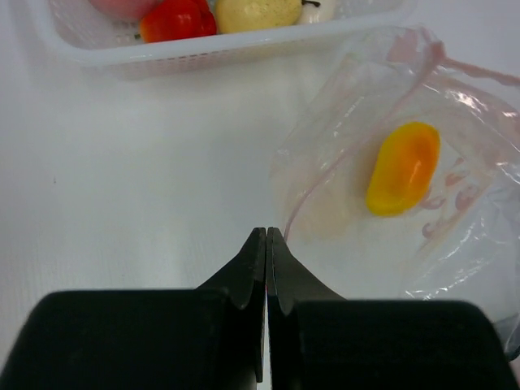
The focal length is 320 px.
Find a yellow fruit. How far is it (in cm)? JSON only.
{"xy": [237, 15], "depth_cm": 31.0}
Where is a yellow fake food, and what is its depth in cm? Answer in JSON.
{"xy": [407, 162], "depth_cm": 32.2}
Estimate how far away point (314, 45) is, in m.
0.376
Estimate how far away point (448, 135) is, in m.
0.411
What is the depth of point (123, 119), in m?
0.339
